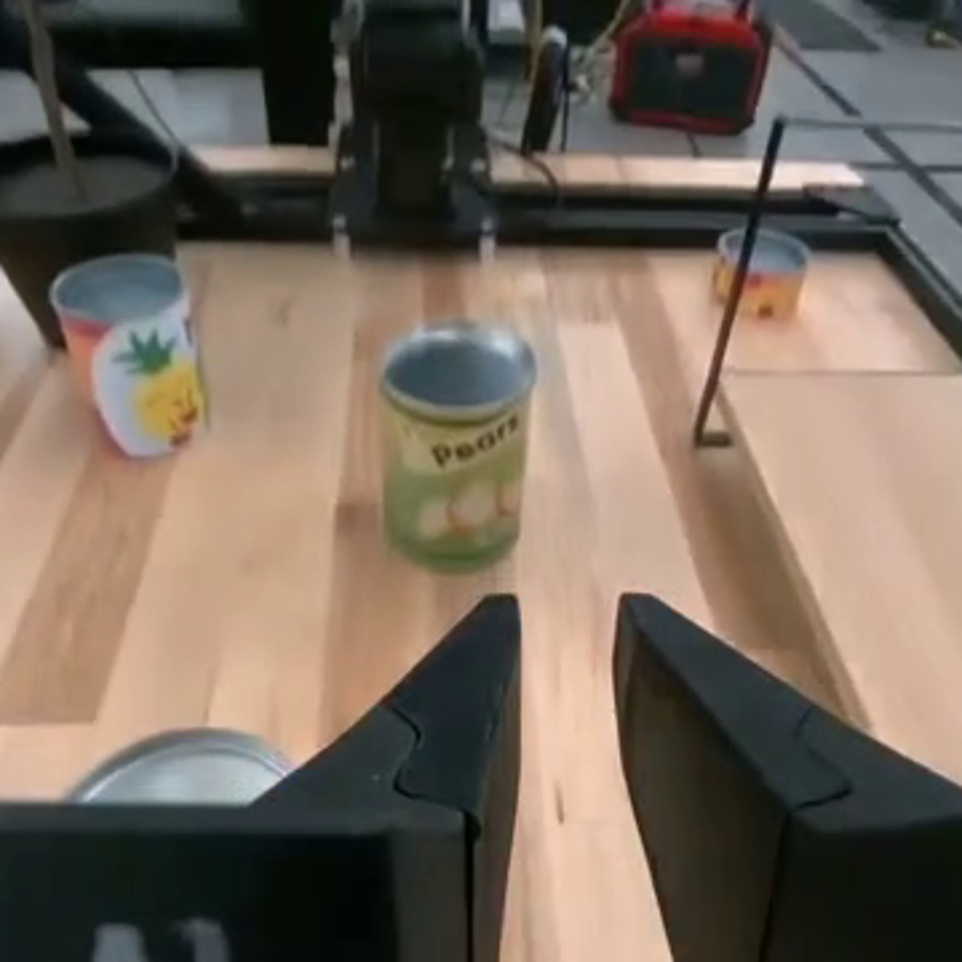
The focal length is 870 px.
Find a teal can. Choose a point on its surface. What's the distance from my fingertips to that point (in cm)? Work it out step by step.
Where the fingertips would meet: pixel (574, 637), depth ≈ 10.9 cm
Teal can: pixel (463, 364), depth ≈ 37.7 cm
Ahead = object depth - fingertip depth = 37.7 - 10.9 = 26.8 cm
Right of the fingertips ≈ -2.2 cm
Down from the fingertips ≈ -7.2 cm
Distance = √(ahead² + right² + down²) = √(26.8² + (-2.2)² + (-7.2)²) = 27.8 cm
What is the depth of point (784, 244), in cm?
63.4
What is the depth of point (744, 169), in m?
0.81
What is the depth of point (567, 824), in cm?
32.2
